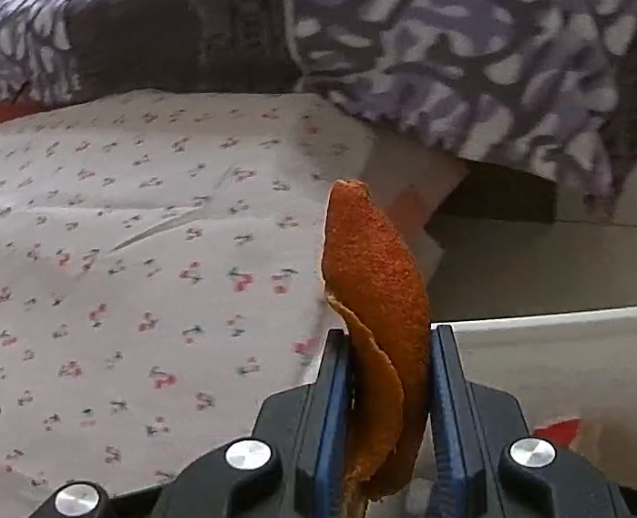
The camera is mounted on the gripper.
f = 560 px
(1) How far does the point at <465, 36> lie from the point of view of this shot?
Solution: About 0.373 m.
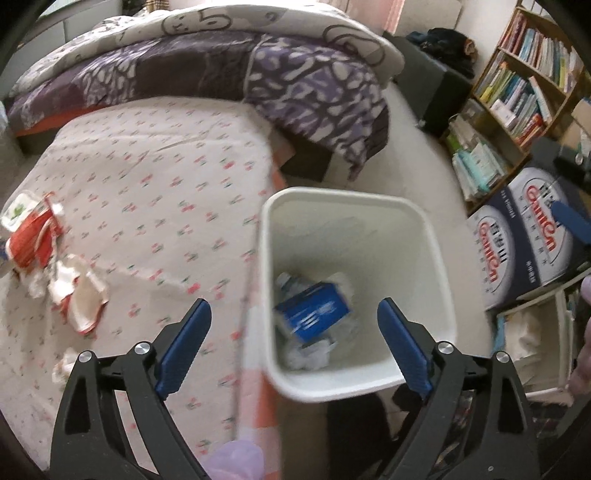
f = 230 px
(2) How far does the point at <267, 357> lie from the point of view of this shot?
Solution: About 0.173 m.
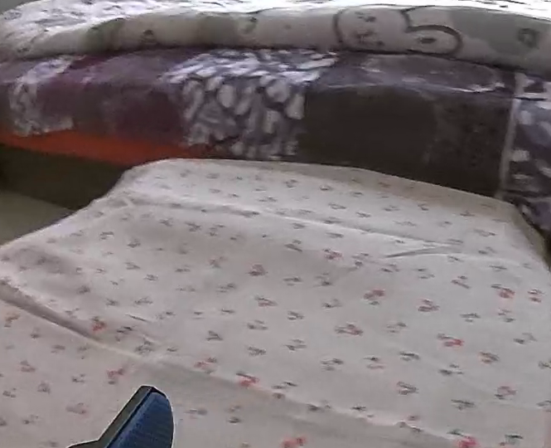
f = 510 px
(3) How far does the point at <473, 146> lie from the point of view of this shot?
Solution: About 0.562 m.
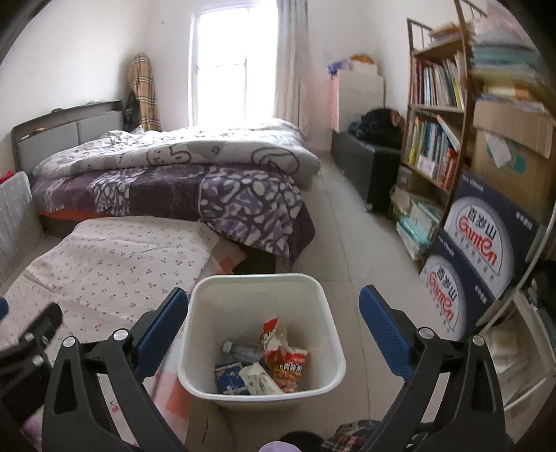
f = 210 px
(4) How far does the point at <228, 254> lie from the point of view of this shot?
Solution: About 0.621 m.
